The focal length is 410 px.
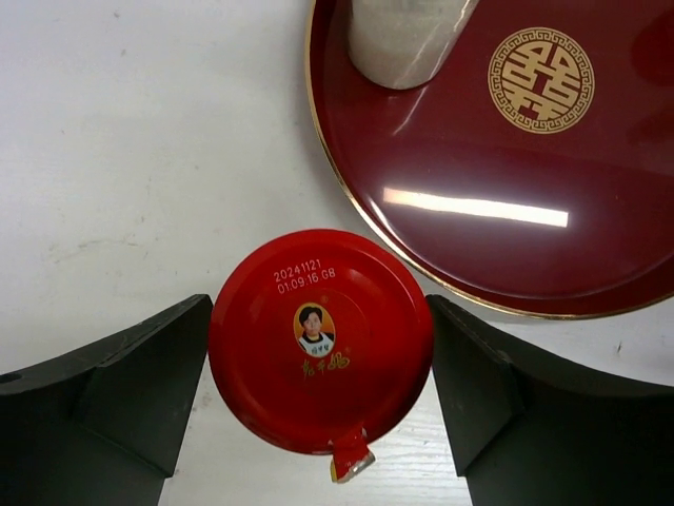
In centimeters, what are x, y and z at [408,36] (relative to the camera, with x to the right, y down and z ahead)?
(3.9, -11.0, 20.2)

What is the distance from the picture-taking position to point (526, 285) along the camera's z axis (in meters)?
0.254

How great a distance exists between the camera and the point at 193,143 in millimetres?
255

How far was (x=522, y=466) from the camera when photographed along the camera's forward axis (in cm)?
7.6

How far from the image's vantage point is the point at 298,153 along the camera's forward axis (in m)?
0.257

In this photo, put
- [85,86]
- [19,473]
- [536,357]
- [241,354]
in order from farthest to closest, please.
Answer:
1. [85,86]
2. [241,354]
3. [536,357]
4. [19,473]

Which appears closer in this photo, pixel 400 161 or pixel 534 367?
pixel 534 367

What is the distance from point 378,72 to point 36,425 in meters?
0.238

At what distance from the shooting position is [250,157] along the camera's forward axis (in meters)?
0.256

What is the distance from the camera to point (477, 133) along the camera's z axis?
0.259 metres

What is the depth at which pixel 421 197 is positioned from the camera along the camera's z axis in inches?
10.04

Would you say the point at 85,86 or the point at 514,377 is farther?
the point at 85,86

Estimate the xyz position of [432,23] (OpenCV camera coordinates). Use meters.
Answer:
(0.049, -0.111, 0.192)

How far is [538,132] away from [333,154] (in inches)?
5.30

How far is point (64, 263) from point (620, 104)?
0.366m

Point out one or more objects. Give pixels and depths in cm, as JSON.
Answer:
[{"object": "round red tray", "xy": [506, 231], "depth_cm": 25.6}, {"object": "red lid", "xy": [320, 342], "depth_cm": 11.5}]

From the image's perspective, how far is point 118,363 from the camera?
0.087m

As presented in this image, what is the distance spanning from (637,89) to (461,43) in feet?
0.389
